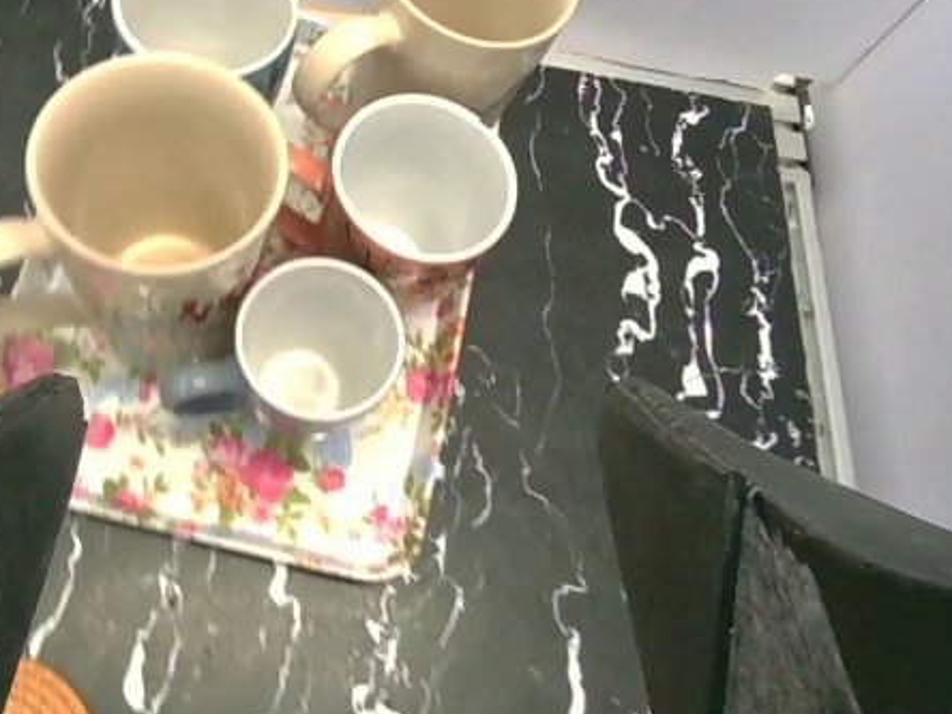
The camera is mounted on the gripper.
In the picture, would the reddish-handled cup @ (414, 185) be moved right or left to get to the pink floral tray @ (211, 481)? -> left
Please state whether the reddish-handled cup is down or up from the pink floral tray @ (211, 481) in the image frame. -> up
